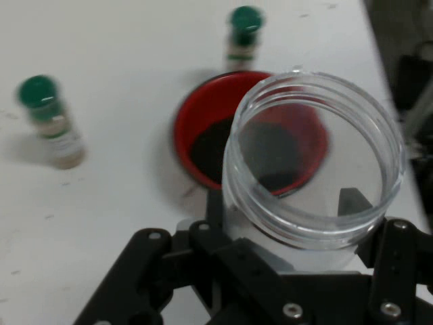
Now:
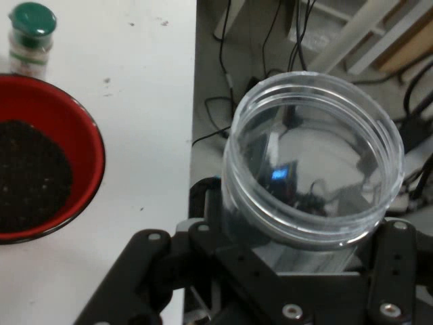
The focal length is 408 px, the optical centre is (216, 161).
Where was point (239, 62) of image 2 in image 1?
[386, 45]
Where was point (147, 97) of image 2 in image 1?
[336, 72]
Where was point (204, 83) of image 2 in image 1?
hidden
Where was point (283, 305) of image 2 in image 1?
on the gripper
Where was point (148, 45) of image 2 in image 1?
[323, 28]
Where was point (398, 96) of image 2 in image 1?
out of view
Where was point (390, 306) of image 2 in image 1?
on the gripper
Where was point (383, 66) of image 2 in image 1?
out of view
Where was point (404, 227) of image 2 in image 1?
on the gripper
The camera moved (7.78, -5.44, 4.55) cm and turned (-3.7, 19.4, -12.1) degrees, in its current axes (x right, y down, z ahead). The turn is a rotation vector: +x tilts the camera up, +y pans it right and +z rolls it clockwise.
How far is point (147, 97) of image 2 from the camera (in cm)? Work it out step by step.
Same point in image 1: (336, 72)
Lens distortion: small
Without the rotation = (336, 72) rotated by (3.7, -19.4, 12.1) degrees = (214, 61)
Shift in x = 214 − 147 = 67 px
Pixels from centre = 214 − 216 = -2 px
Depth = (focal length × move right − pixels from centre × move ahead) / shift = (408 × 7.78 − (-2) × 4.55) / 67 = (3174.24 − (-9.1)) / 67 = 3183.34 / 67 = 47.5 cm
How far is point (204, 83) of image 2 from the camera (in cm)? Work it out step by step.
Same point in image 1: hidden, so can't triangulate
Depth ≈ 129.6 cm
